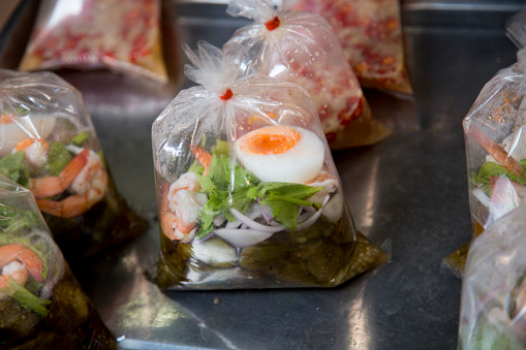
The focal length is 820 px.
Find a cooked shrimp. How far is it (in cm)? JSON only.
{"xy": [76, 183], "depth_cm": 53.8}
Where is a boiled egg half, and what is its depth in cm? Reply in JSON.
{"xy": [281, 154], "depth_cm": 49.0}
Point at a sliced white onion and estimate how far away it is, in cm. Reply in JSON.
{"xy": [242, 236], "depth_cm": 49.1}
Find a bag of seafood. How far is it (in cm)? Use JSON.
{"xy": [249, 187], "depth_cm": 48.3}
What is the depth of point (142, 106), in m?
0.707
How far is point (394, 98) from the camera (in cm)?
67.2
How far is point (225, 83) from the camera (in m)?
0.512
